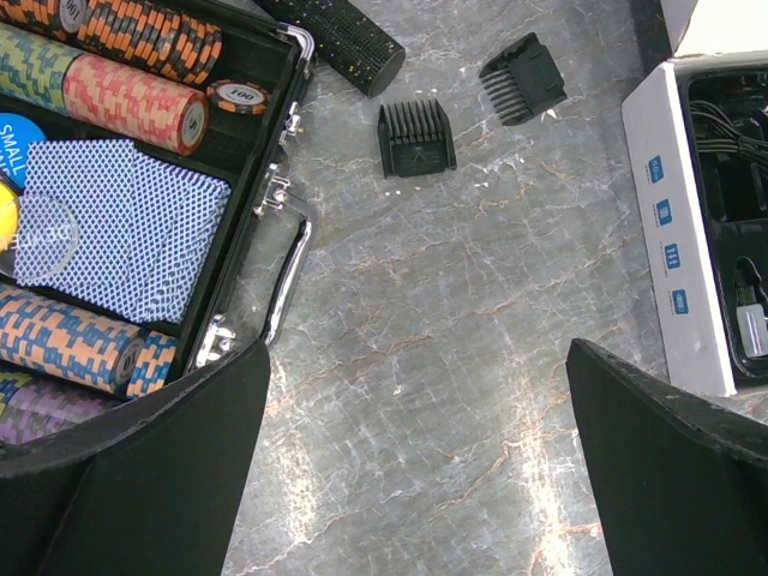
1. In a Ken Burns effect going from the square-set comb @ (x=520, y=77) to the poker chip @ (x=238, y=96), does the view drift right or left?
left
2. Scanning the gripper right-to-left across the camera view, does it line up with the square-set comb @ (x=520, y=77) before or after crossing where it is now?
before
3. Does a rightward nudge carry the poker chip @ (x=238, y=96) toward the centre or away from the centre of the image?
toward the centre
